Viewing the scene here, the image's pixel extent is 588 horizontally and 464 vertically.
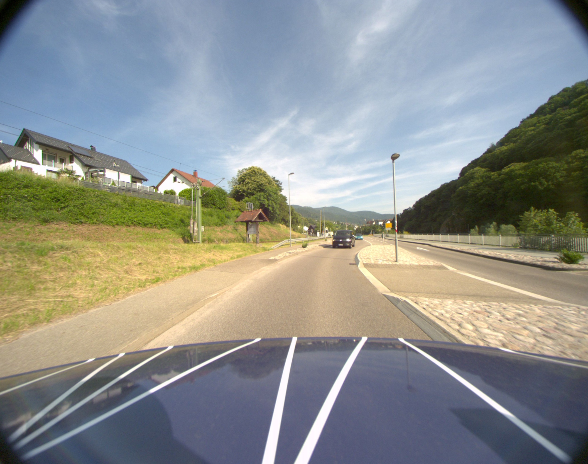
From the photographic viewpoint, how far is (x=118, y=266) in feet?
20.5

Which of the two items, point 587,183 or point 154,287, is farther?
point 587,183

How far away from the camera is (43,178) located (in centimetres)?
1923

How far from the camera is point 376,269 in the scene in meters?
9.11

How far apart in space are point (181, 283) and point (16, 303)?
316 centimetres

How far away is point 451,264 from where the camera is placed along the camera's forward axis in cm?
1110

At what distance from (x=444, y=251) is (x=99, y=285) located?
76.2 ft

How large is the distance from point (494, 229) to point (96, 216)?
10365 cm

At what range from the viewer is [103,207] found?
21193 mm

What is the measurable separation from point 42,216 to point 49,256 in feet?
55.3

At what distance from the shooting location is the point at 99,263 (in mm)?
5961

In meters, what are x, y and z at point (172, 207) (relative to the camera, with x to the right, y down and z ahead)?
(-17.58, -3.83, 29.72)

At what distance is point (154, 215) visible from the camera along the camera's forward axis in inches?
1013

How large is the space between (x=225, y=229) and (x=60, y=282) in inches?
1194

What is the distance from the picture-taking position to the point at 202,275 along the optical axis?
7.71 m

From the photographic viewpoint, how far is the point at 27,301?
3.83 m

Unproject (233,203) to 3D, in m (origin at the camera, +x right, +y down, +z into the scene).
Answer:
(-13.73, -6.76, 45.60)

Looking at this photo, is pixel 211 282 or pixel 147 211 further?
pixel 147 211

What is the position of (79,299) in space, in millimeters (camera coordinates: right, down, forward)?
(-4520, 1360, 4334)

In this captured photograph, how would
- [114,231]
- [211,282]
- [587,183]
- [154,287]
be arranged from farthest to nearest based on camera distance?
[587,183], [114,231], [211,282], [154,287]

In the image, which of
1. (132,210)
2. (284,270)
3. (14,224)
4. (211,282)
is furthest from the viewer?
(132,210)

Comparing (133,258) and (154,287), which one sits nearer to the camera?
(154,287)

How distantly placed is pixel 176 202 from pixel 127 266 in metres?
30.8
